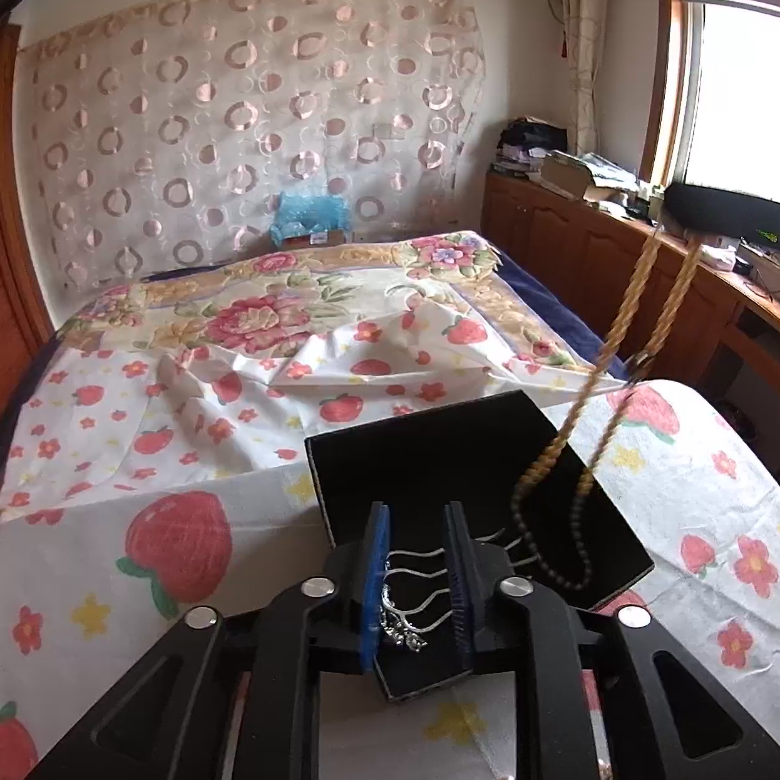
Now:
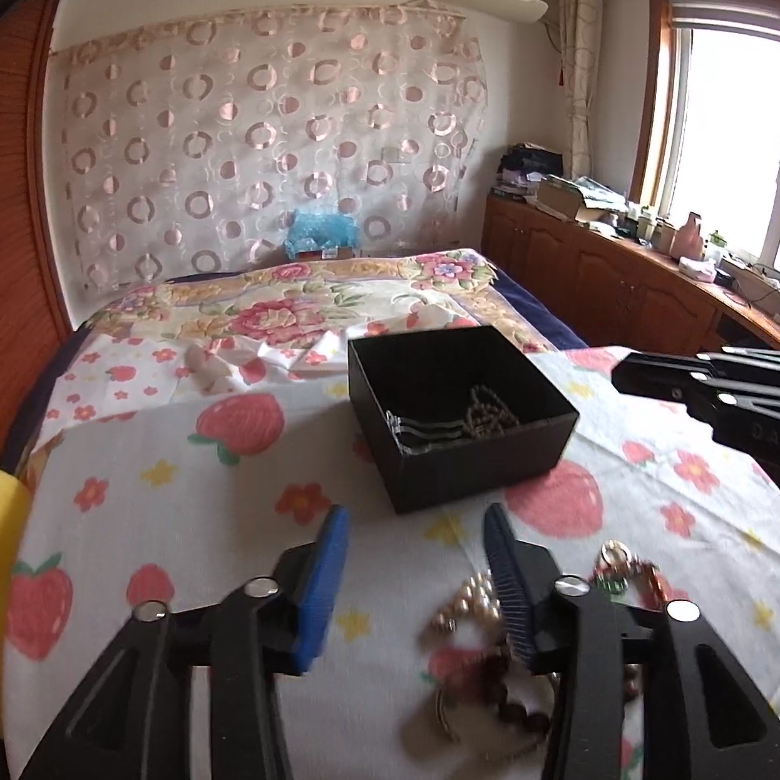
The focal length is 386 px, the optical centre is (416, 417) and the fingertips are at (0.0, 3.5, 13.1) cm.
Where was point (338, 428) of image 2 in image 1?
[305, 550]
